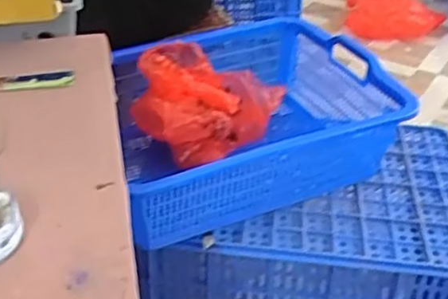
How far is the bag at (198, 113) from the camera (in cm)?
110.3
